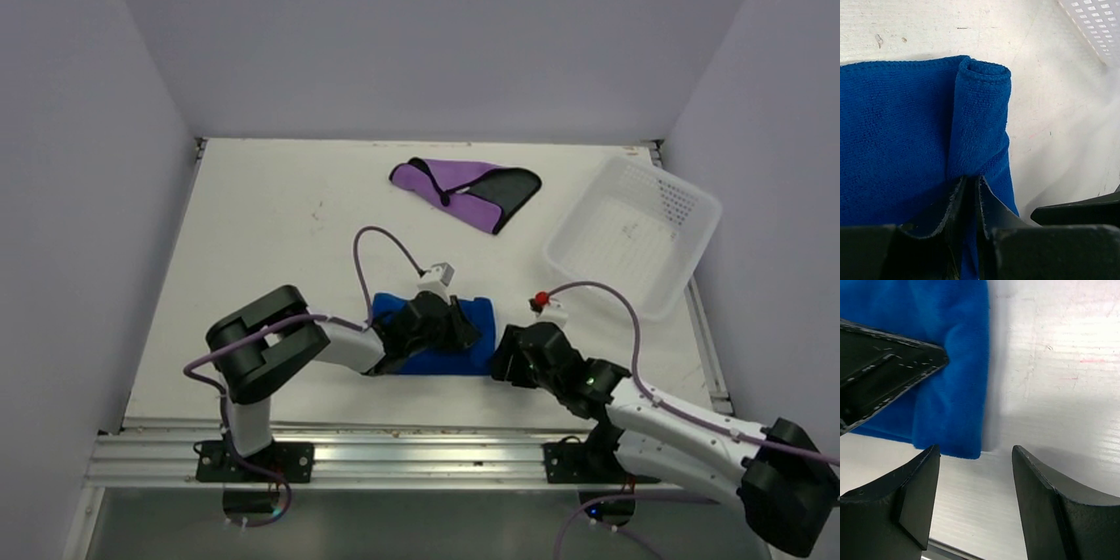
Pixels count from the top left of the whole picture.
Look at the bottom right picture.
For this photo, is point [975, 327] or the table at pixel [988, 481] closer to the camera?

point [975, 327]

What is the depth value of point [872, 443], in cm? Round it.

24

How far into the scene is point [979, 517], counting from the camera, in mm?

195

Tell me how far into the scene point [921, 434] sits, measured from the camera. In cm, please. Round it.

18

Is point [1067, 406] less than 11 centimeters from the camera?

nope

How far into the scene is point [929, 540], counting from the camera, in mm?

225

